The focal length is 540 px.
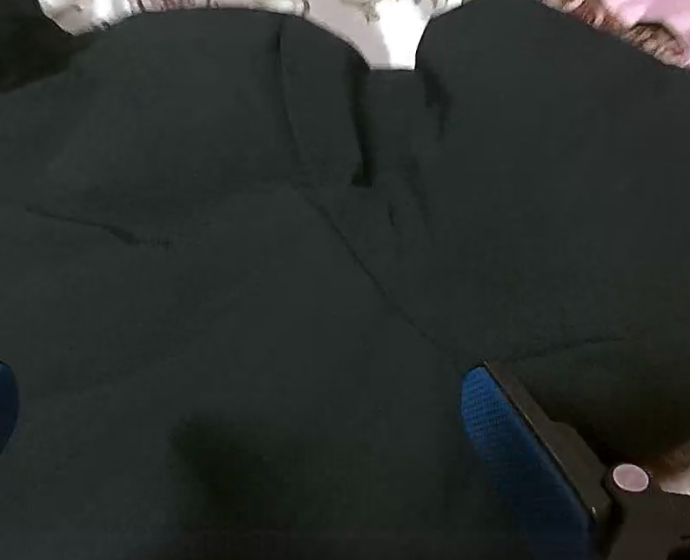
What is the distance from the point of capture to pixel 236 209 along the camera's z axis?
18.9 cm

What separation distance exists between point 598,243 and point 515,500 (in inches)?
4.39

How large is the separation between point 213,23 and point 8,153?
11.9cm

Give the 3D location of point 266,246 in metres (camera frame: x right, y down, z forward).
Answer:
(-0.027, -0.011, 0.181)

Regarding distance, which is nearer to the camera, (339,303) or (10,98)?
(339,303)

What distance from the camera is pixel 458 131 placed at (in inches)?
8.03

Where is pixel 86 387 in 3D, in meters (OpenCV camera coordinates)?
(-0.081, 0.037, 0.157)

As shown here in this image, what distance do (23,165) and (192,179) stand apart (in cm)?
8.8

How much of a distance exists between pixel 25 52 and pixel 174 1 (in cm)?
13.5

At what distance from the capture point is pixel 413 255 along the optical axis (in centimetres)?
18.2

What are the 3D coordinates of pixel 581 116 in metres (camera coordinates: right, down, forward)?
(0.097, -0.061, 0.193)

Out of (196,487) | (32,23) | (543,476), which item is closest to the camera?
(543,476)

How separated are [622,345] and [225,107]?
0.173m

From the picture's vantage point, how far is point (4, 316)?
0.165 meters

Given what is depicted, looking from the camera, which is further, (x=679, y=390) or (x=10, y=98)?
(x=10, y=98)

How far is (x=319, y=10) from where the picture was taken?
326 mm

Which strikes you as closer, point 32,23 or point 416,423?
point 416,423

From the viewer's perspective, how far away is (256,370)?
0.527 ft

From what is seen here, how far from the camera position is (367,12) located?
324 millimetres

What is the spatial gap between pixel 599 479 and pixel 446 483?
2.98 inches

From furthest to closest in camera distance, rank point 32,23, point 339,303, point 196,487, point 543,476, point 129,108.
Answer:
point 32,23
point 129,108
point 339,303
point 196,487
point 543,476

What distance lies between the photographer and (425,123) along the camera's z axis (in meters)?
0.213

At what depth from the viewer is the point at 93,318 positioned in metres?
0.168
